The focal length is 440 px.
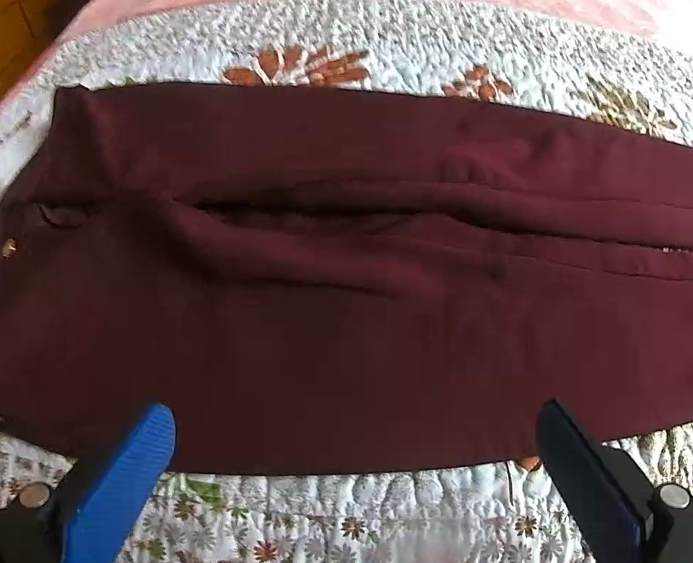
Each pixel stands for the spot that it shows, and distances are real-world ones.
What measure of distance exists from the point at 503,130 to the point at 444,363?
0.749ft

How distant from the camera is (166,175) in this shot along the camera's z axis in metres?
0.32

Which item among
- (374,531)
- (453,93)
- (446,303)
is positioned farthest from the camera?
(453,93)

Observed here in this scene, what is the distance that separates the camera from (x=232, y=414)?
0.817ft

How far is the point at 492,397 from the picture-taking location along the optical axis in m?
0.25

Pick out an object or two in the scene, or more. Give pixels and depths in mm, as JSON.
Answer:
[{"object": "maroon pants", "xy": [353, 306], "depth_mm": 283}]

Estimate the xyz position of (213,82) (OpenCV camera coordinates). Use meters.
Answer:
(-0.147, -0.218, 0.433)

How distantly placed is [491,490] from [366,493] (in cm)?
7.2

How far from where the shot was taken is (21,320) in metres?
0.28

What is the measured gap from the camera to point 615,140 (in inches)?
14.35

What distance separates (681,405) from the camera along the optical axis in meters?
0.23

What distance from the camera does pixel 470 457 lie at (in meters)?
0.23

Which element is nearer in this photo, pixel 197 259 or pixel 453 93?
pixel 197 259

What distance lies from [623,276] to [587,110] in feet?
0.71

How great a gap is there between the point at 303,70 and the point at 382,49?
0.10 metres

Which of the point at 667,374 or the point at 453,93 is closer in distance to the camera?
the point at 667,374

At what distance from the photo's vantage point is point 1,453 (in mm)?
235

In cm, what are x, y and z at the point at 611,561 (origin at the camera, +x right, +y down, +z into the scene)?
(5.3, 5.6, 6.3)
